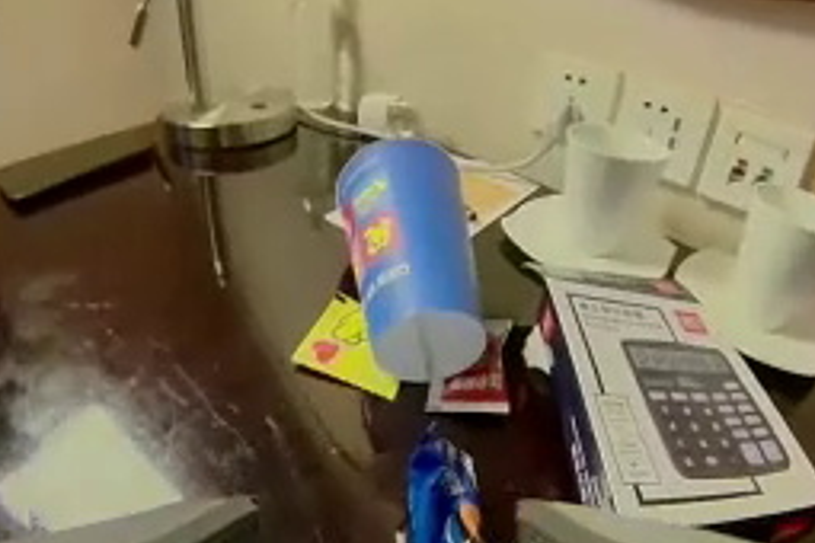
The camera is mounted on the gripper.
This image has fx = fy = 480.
10 centimeters wide hole, the blue printed paper cup pass or not
a) No b) Yes
=> b) Yes
